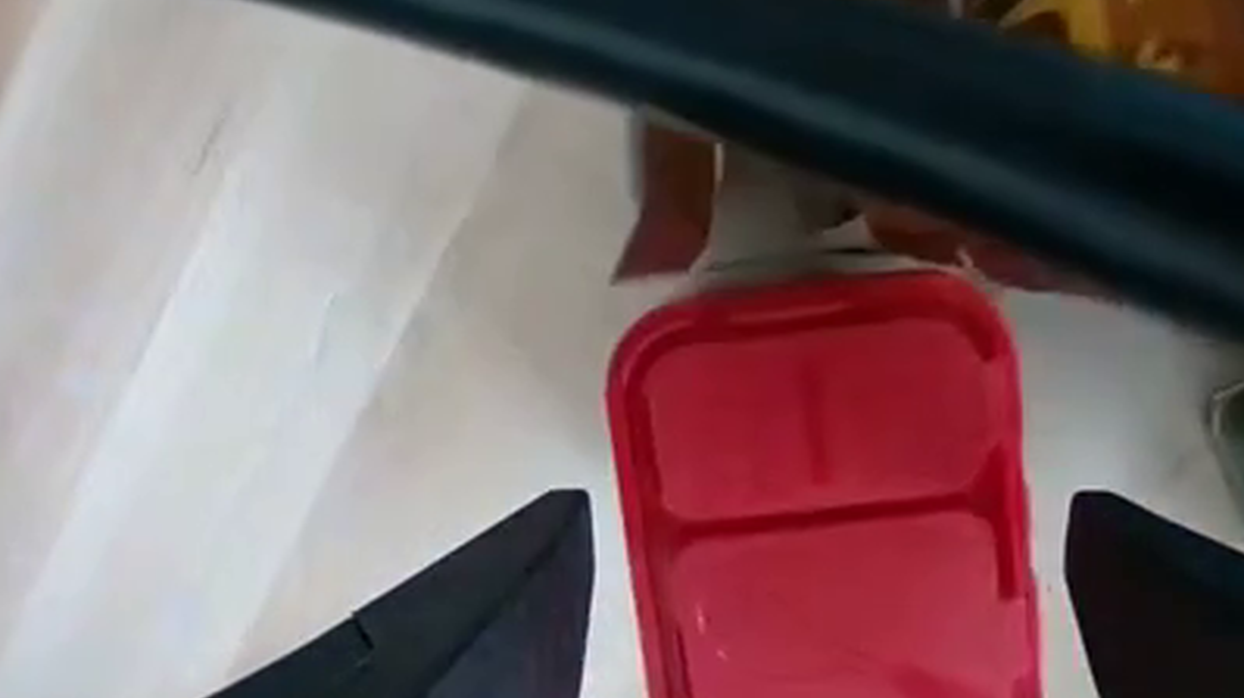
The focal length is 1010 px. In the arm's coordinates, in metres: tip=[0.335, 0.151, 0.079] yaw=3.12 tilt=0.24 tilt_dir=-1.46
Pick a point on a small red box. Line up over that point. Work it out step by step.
Small red box: at (818, 599)
Where the gripper would land: (834, 514)
Error right in the image ≈ -0.002 m
Error up in the image ≈ -0.011 m
Image right, in the arm's axes = (cos(yaw), sin(yaw)) = (cos(3.12), sin(3.12)) = (-1.000, 0.022)
Image up, in the arm's axes = (-sin(yaw), cos(yaw)) = (-0.022, -1.000)
Move = error right × image right + error up × image up = -0.002 × (-1.000, 0.022) + (-0.011) × (-0.022, -1.000) = (0.002, 0.011) m
Goal = tip + move = (0.335, 0.151) + (0.002, 0.011) = (0.337, 0.162) m
Distance to move = √(0.002² + 0.011²) = 0.011 m
Already lined up (within 0.02 m)? 0.011 < 0.02, so yes
